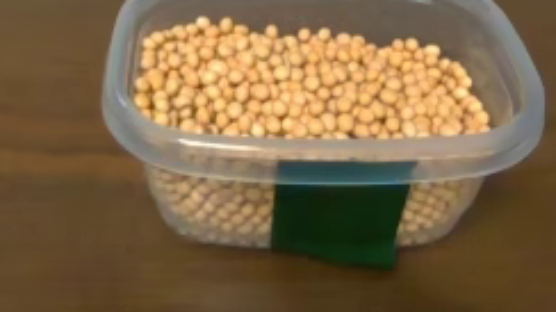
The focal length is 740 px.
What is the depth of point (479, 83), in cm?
30.1
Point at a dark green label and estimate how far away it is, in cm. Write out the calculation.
Position in the image: (338, 219)
Edge pixels: (276, 204), (401, 215)
Size in pixels = sqrt((401 - 276)^2 + (215 - 204)^2) = 125 px
True size ≈ 4.6 cm
Depth = focal length * true size / size in pixels = 740 * 4.6 / 125 = 27.2 cm
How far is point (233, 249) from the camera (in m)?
0.30
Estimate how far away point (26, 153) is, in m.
0.35
